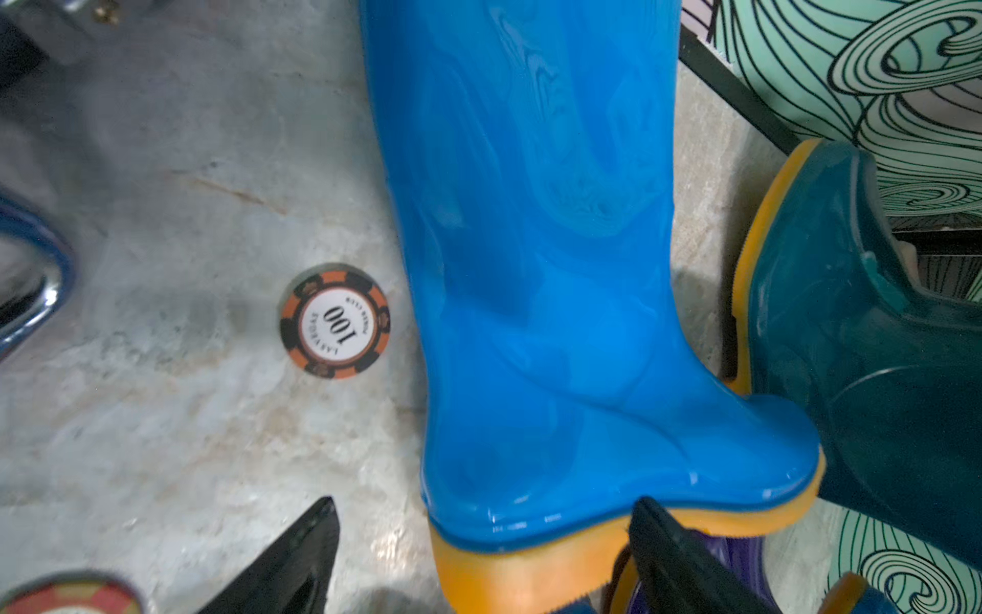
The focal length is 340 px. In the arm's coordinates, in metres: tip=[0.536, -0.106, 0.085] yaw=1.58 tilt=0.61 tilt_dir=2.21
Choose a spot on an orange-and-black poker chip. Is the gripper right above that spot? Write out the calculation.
Orange-and-black poker chip: at (335, 325)
Spot straight below the gripper: (436, 450)
Gap right in the image ≈ -0.029 m
Gap up in the image ≈ 0.041 m
Image right, in the arm's axes = (cos(yaw), sin(yaw)) = (cos(1.58), sin(1.58)) = (-0.009, 1.000)
Image up, in the arm's axes = (-sin(yaw), cos(yaw)) = (-1.000, -0.009)
Move = gap right × image right + gap up × image up = -0.029 × (-0.009, 1.000) + 0.041 × (-1.000, -0.009) = (-0.041, -0.029) m
Target = tip + move = (0.536, -0.106) + (-0.041, -0.029) = (0.495, -0.135) m
Length of the move = √((-0.041)² + (-0.029)²) = 0.050 m
Lined up (within 0.02 m)? 0.050 ≥ 0.02, so no
